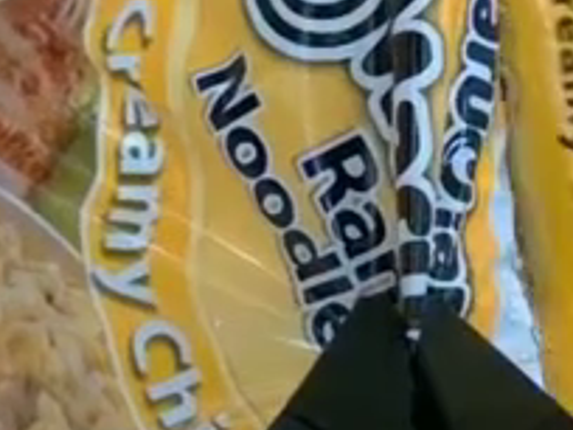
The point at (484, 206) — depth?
11.8 centimeters, roughly.
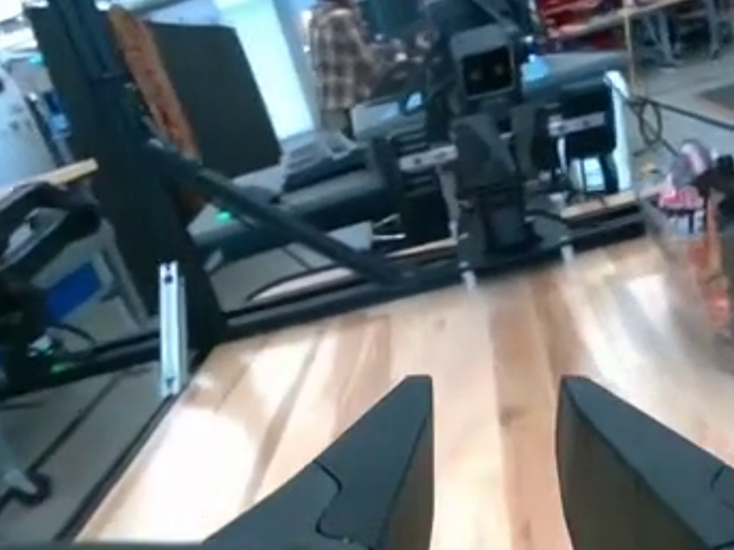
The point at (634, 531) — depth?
7.1 centimeters, roughly.
